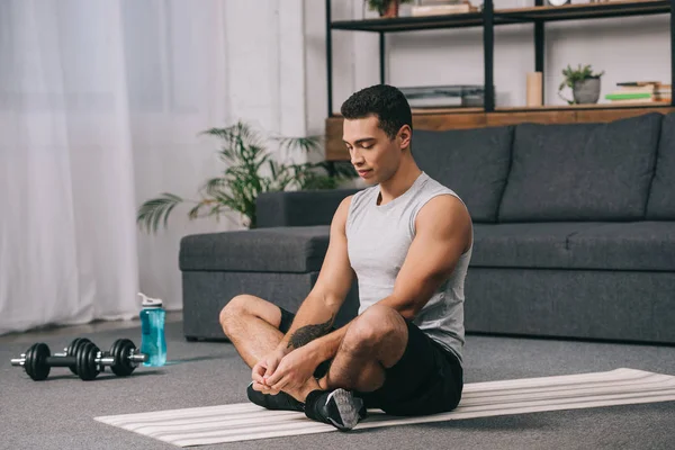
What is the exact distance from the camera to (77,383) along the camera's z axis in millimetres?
3742

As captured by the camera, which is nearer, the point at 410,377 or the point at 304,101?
the point at 410,377

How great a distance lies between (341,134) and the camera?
6156 mm

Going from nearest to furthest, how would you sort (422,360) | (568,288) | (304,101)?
(422,360), (568,288), (304,101)

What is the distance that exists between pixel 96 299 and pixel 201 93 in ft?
4.29

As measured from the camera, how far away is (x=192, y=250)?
15.4 ft

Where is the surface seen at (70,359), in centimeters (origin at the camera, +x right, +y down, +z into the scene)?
(-84, 42, 377)

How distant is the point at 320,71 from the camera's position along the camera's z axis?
21.3ft

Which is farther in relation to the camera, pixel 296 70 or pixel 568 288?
pixel 296 70

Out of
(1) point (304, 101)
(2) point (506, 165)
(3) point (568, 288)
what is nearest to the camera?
(3) point (568, 288)

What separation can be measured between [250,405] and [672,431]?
3.66 feet

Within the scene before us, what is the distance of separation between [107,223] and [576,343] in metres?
2.35

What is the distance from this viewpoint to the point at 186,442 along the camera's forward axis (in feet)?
9.05

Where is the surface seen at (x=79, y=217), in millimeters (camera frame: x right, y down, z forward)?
(-1188, -34, 5488)

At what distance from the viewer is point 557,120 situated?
559 centimetres

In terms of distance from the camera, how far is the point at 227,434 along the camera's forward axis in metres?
2.84

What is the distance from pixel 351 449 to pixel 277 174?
3590mm

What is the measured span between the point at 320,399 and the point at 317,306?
0.27m

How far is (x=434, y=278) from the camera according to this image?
9.25 feet

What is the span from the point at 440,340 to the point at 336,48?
3.81 metres

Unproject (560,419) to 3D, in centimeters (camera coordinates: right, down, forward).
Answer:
(55, 48, 294)

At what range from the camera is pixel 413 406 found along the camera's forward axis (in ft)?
9.57

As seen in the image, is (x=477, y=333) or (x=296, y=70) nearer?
(x=477, y=333)
